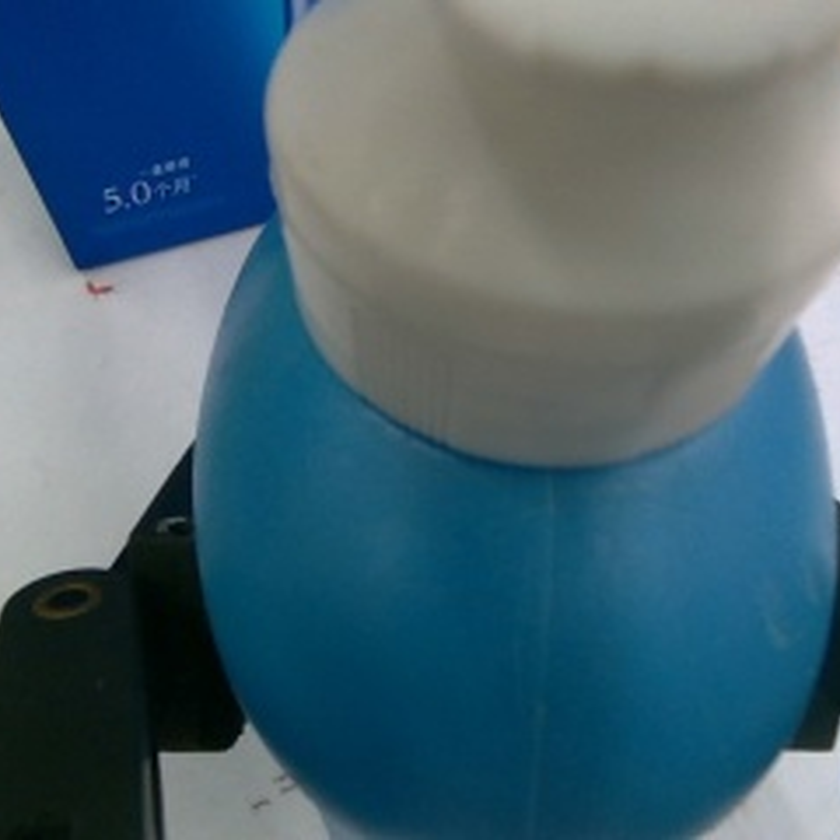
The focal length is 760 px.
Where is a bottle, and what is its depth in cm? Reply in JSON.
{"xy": [516, 495], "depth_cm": 5.7}
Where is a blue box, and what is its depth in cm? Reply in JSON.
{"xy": [124, 78], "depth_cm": 23.5}
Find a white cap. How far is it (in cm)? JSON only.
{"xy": [600, 215], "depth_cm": 4.4}
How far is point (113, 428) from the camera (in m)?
0.251
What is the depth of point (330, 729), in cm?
6.3
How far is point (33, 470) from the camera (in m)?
0.242
